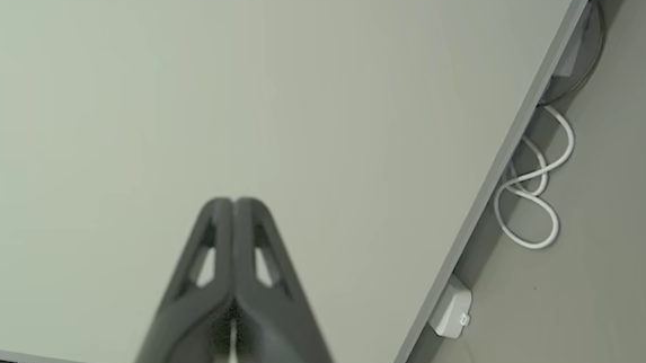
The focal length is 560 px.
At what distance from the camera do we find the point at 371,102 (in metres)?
0.763

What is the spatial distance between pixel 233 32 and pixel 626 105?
19.47 inches

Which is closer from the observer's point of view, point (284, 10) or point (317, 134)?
point (284, 10)

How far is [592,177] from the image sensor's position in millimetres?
765

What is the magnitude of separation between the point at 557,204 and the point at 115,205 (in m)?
0.631

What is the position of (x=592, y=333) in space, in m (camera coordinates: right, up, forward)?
(0.325, -0.185, 0.717)

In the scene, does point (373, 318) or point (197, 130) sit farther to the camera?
point (373, 318)

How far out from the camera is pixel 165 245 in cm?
82.8

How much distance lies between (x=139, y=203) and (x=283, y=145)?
0.230 m

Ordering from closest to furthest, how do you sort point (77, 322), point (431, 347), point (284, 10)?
1. point (284, 10)
2. point (77, 322)
3. point (431, 347)

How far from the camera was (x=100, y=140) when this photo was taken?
2.388 ft

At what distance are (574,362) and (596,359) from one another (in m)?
0.041

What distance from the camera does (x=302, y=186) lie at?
81.3 cm

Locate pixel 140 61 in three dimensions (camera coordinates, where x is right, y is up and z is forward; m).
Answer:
(-0.234, 0.155, 0.683)

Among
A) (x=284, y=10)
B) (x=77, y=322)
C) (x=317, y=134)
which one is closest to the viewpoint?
(x=284, y=10)

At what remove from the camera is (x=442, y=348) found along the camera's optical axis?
104.8 cm

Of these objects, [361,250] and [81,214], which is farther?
[361,250]

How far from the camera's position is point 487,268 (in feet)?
3.119

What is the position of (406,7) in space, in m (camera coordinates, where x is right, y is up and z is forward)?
(0.101, 0.217, 0.708)

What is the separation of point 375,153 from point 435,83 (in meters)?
0.124

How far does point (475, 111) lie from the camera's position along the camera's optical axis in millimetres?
796

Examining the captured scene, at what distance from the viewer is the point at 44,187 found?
0.749 meters

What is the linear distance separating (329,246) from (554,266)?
0.313m
